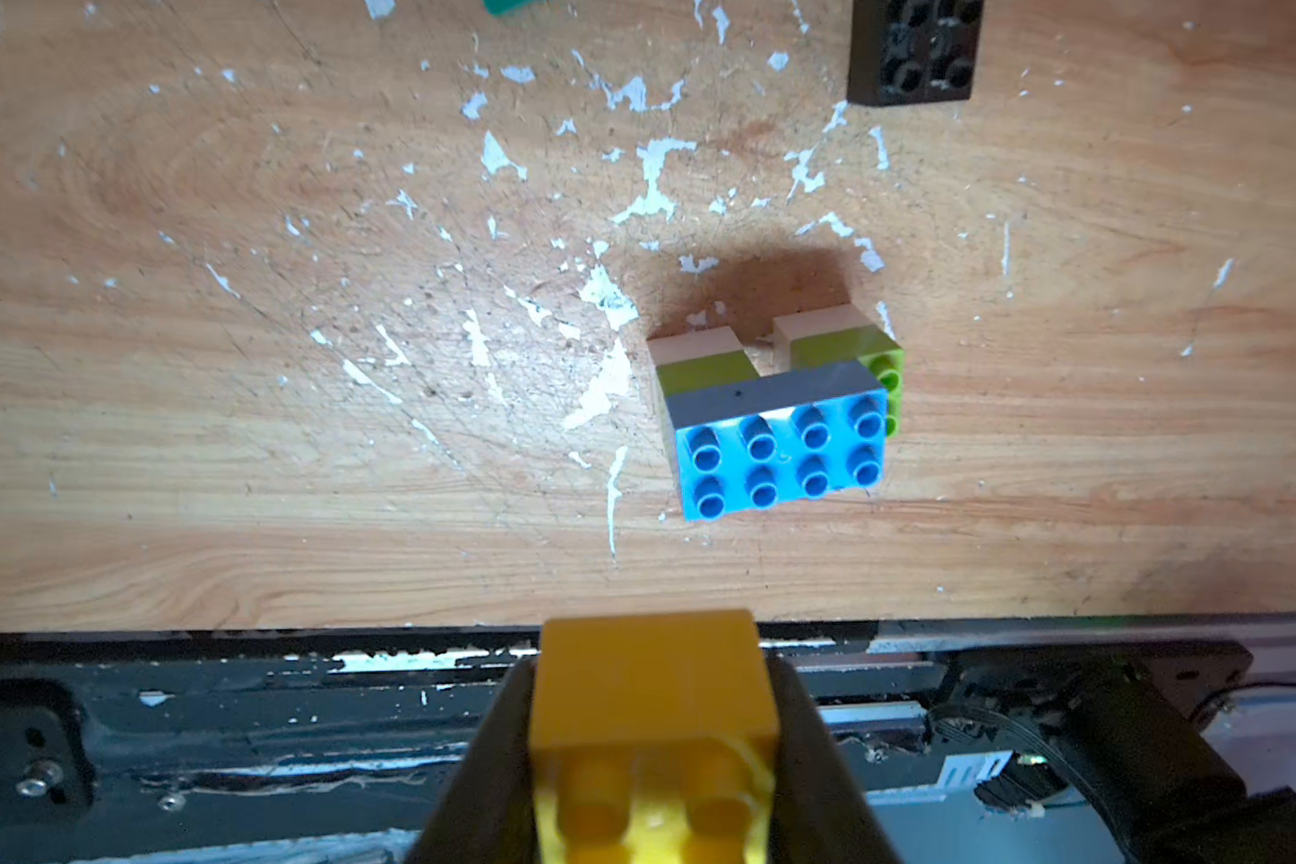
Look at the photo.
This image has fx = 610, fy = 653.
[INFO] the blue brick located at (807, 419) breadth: 3.6 centimeters.
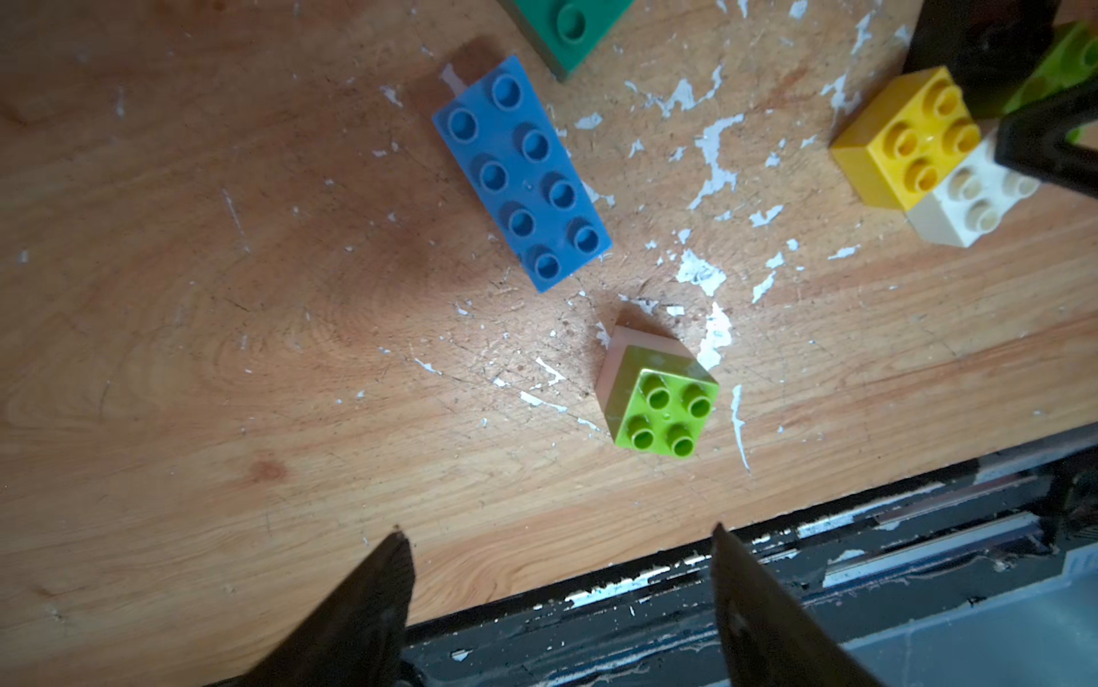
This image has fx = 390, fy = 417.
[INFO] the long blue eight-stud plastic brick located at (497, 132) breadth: 3.1 centimeters.
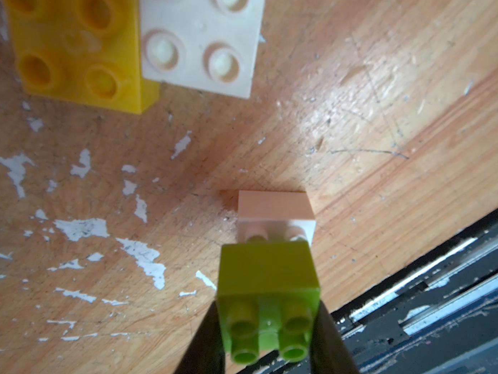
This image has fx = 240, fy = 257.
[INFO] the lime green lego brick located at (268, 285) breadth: 3.1 centimeters.
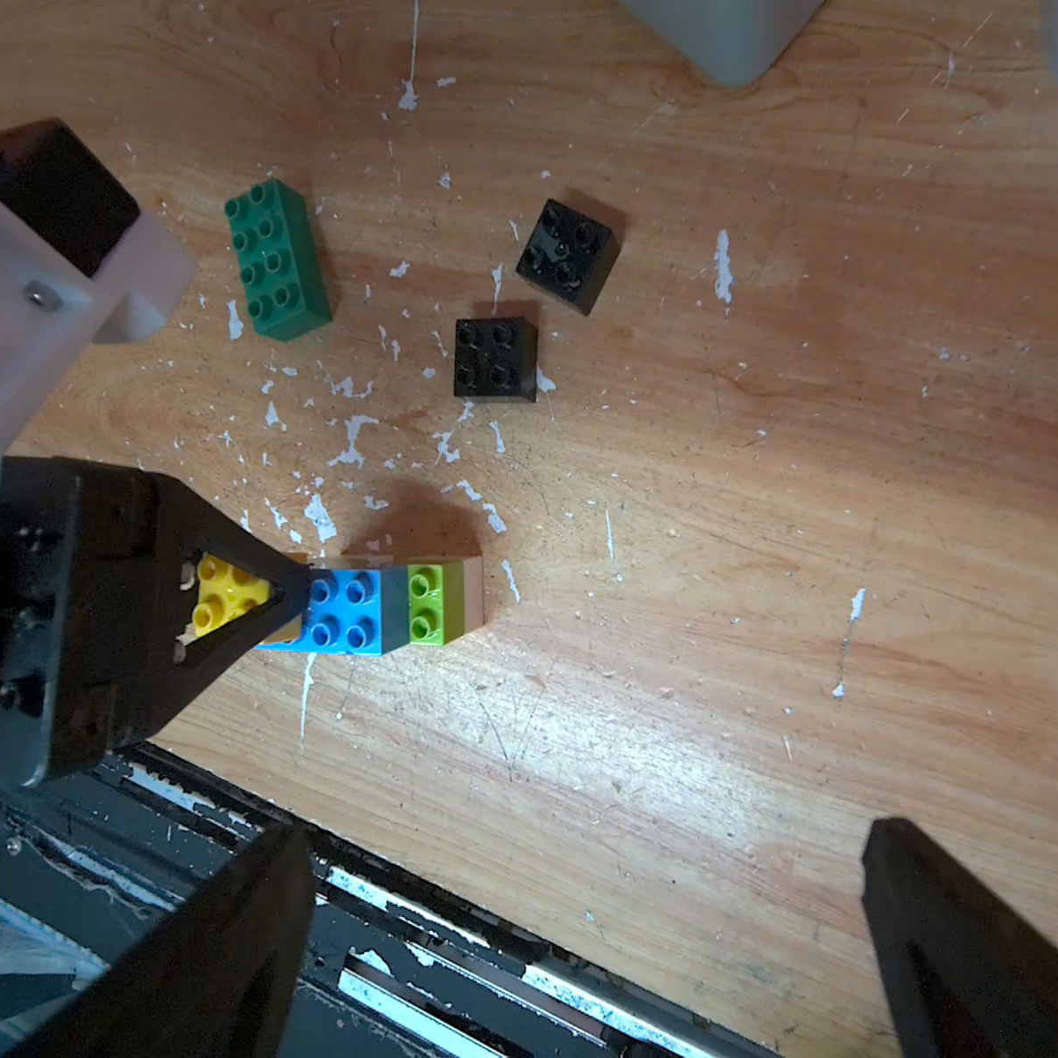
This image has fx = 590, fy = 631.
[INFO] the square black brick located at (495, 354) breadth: 3.6 centimeters.
